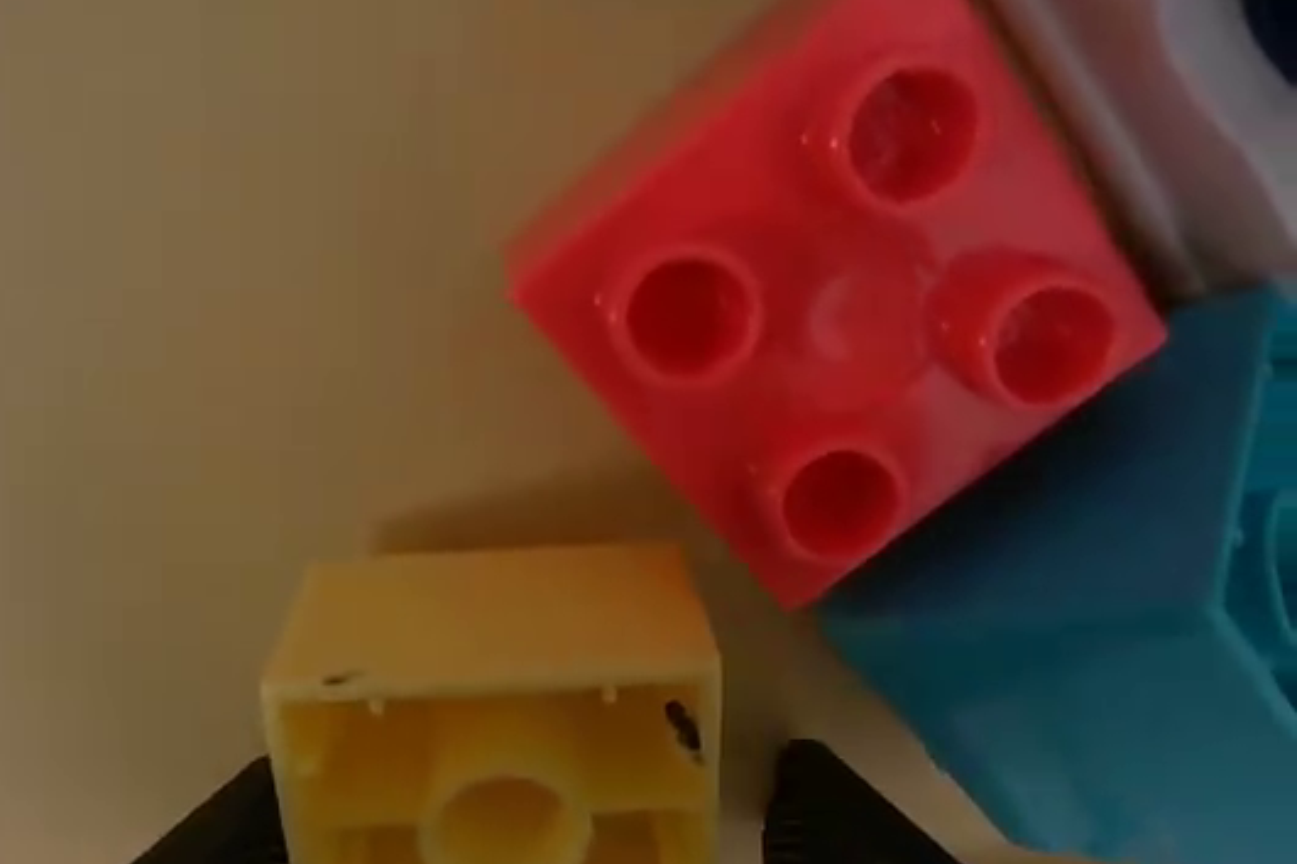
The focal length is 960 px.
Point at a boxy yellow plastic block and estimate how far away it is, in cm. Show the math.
Position in the image: (493, 613)
Endpoints: (277, 788), (718, 788)
Span in the image = 718 - 277 = 441 px
Real span ≈ 3.3 cm
Distance = focal length × real span / span in the image = 960 × 3.3 / 441 = 7.2 cm
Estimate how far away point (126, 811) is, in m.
0.10
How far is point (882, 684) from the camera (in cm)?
7.9
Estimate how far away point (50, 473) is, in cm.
8.5
